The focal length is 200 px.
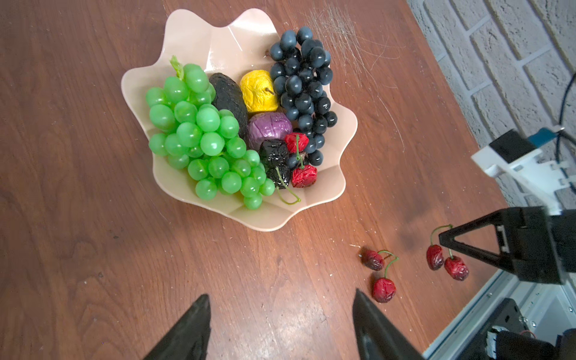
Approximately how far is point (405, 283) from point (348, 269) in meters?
0.108

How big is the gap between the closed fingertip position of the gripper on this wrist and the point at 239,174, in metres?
0.125

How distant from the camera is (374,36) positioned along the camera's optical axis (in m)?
0.447

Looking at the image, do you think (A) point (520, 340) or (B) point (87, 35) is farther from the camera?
(A) point (520, 340)

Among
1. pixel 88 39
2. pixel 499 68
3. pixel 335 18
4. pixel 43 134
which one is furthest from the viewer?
pixel 499 68

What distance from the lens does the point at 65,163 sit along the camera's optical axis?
208mm

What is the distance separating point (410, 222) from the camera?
351 mm

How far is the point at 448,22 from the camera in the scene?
51.1cm

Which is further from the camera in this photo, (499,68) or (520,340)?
(499,68)

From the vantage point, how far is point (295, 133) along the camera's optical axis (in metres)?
0.226

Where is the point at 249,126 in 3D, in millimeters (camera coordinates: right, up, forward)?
(-40, 66, 239)

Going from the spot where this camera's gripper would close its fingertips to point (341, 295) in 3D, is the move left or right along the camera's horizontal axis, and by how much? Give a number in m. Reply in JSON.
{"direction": "right", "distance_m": 0.080}

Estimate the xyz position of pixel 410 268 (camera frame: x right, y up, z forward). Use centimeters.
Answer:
(20.6, -12.4, 32.7)

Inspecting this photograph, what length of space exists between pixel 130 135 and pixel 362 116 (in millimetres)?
359

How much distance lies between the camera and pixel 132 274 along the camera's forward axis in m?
0.205

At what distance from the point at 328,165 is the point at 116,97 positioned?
26.3 centimetres

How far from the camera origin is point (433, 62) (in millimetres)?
509

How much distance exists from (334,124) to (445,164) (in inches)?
12.91

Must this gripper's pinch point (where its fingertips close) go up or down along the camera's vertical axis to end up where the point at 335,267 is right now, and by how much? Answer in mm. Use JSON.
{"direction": "down", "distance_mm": 55}

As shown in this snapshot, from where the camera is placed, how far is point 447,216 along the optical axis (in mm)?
388

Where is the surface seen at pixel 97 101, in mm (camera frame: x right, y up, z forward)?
(-212, 91, 232)

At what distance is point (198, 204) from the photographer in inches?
7.43

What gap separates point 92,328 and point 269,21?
36.5 cm

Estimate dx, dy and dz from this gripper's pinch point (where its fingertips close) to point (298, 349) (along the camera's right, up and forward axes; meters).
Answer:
(0.020, -0.131, 0.148)

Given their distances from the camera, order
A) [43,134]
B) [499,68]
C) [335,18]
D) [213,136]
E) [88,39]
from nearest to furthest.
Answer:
1. [213,136]
2. [43,134]
3. [88,39]
4. [335,18]
5. [499,68]

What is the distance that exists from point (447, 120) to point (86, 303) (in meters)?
0.676

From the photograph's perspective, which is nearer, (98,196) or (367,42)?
(98,196)
